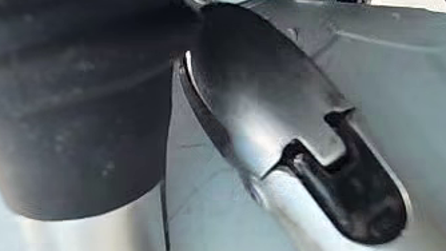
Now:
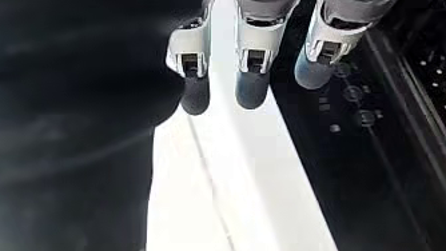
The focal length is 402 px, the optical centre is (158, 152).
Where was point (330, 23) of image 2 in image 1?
on the gripper
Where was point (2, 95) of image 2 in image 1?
on the gripper
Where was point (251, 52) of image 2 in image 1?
moved
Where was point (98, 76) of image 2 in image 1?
on the gripper
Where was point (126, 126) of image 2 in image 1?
on the gripper
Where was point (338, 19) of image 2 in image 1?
on the gripper
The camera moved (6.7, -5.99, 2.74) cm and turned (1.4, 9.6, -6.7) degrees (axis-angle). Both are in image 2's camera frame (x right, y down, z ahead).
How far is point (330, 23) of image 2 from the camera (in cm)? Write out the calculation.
Same point in image 1: it moves with the camera, so can't triangulate
Depth by eye: about 13.3 cm
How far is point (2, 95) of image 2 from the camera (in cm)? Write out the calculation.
Same point in image 1: it moves with the camera, so can't triangulate
Depth by eye: about 5.2 cm
